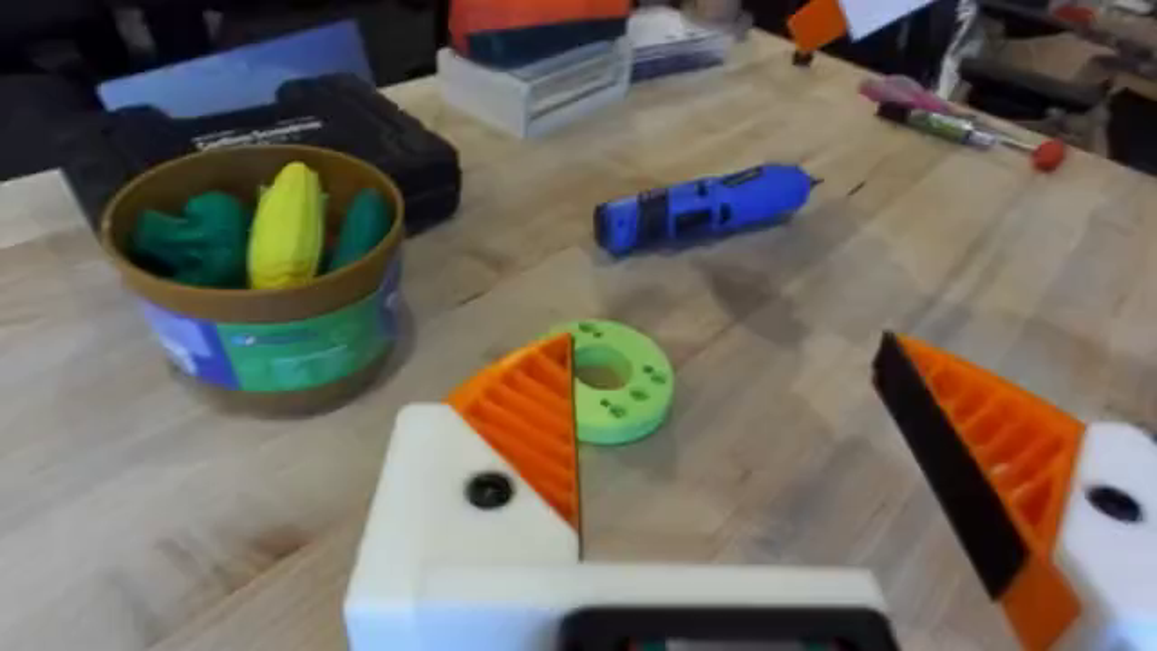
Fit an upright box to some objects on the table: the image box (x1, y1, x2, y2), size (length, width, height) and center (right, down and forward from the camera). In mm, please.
1. green plastic ring: [553, 320, 674, 445], [81, 62, 21], [23, 35, 388] mm

